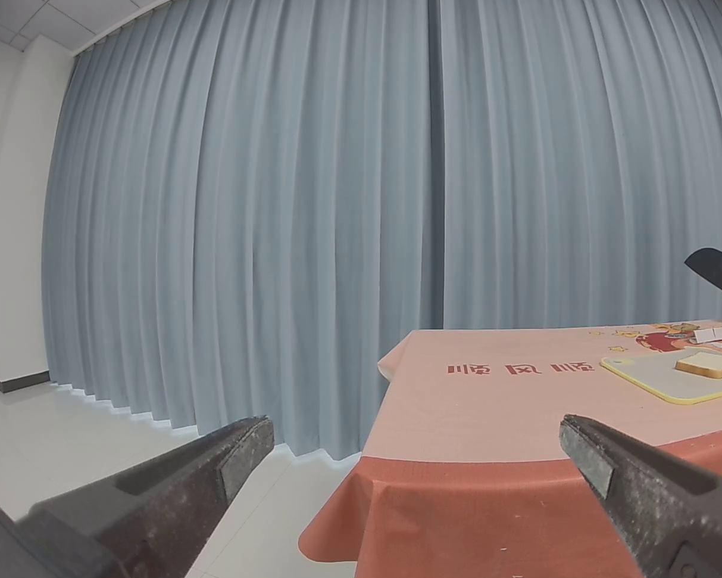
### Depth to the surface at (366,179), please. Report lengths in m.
1.255 m.

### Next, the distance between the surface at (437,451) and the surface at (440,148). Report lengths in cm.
120.8 cm.

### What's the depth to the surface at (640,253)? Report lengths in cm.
100.3 cm.

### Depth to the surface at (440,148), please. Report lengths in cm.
117.1 cm.

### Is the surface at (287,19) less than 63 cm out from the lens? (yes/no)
No.

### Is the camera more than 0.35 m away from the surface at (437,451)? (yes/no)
No.

